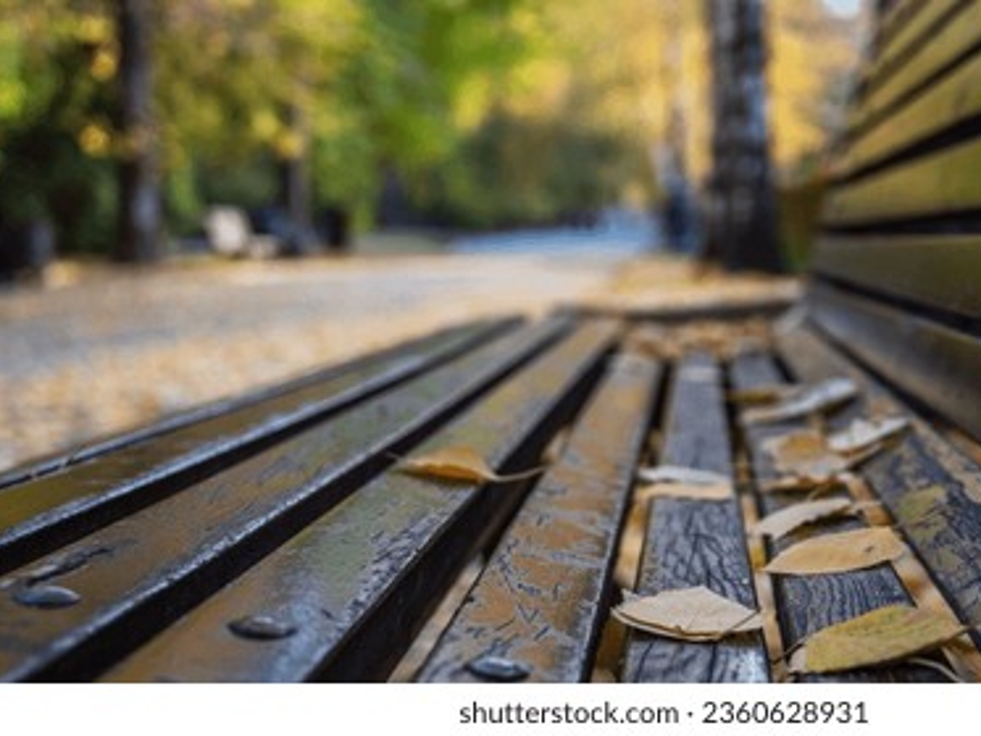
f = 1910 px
<question>Give the depth of the dry leaf on plank seen at (874,640) relative to the camera. (in millimetres)</question>
<answer>~731 mm</answer>
